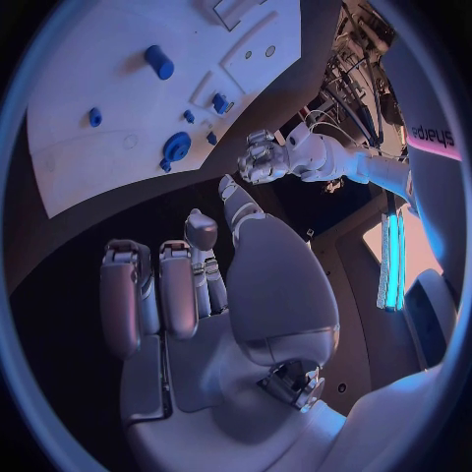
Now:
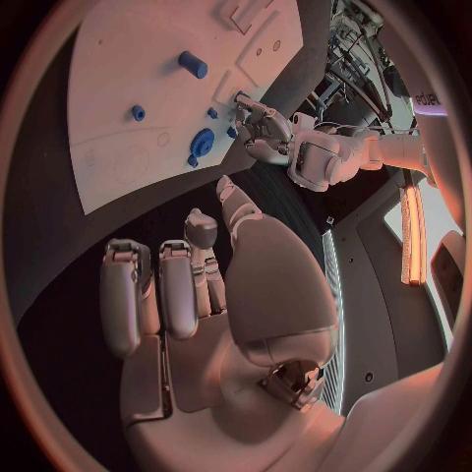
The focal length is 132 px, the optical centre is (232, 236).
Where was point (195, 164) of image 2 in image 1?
[168, 169]
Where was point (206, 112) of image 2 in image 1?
[182, 115]
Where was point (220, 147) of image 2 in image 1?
[198, 152]
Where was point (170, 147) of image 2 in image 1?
[139, 151]
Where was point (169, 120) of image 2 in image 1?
[136, 122]
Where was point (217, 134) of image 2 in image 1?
[195, 139]
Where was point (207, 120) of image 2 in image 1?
[183, 123]
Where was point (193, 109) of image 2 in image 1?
[165, 111]
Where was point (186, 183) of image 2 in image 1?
[159, 186]
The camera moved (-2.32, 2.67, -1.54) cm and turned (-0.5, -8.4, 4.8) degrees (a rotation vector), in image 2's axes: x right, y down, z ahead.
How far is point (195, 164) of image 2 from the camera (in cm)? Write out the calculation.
Same point in image 1: (168, 169)
Lens distortion: too large to triangulate
Depth by eye ≈ 28.2 cm
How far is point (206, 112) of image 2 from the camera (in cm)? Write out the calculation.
Same point in image 1: (182, 115)
Lens distortion: too large to triangulate
Depth by eye ≈ 20.4 cm
